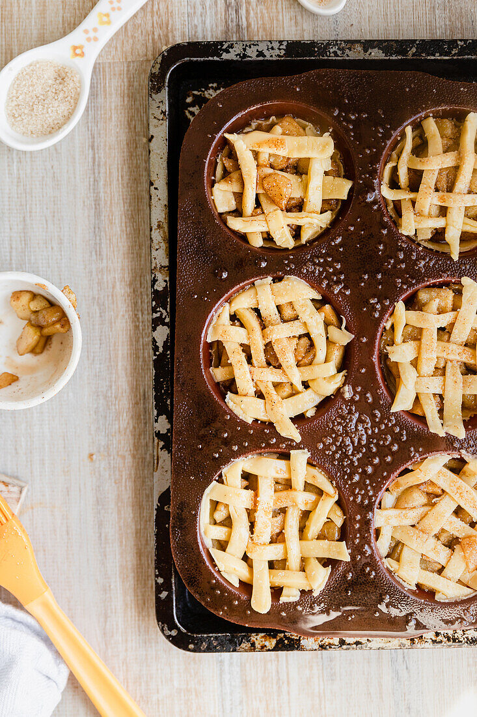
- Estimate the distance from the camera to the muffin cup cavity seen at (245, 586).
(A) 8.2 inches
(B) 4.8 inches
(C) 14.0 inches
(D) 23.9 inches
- (C) 14.0 inches
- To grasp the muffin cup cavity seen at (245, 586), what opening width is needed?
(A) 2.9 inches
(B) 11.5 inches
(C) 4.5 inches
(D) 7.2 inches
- (A) 2.9 inches
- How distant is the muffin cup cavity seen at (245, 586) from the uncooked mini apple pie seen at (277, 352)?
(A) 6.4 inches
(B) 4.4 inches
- (B) 4.4 inches
